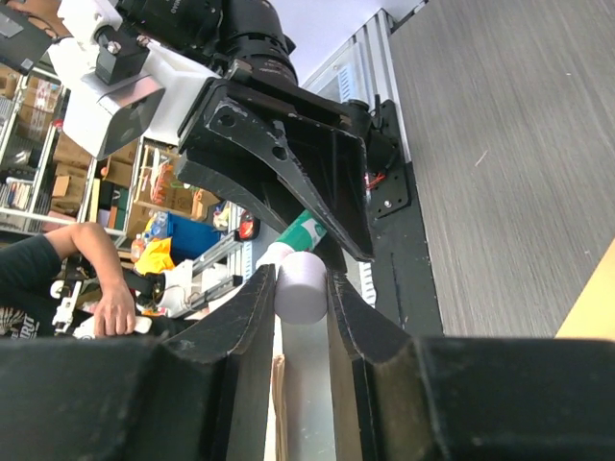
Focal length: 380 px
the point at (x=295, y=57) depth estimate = 82.4 centimetres.
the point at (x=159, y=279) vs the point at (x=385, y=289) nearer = The point at (x=385, y=289).
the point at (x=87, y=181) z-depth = 351.5 centimetres.
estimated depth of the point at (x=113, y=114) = 17.5 centimetres.
